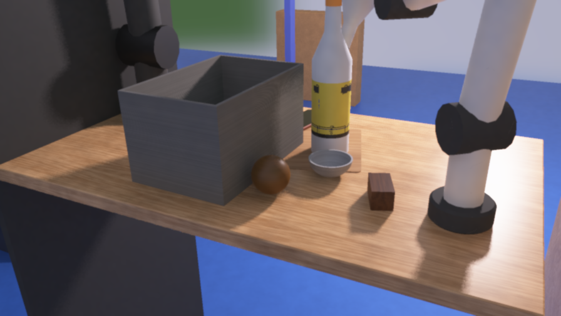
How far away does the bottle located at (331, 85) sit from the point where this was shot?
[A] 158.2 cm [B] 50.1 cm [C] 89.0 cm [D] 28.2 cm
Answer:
[C]
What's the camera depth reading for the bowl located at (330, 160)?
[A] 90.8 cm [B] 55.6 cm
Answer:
[A]
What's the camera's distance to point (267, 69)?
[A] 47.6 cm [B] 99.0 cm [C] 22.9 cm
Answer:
[B]
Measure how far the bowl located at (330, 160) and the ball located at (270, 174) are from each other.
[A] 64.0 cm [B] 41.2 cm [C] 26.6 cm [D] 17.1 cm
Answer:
[D]
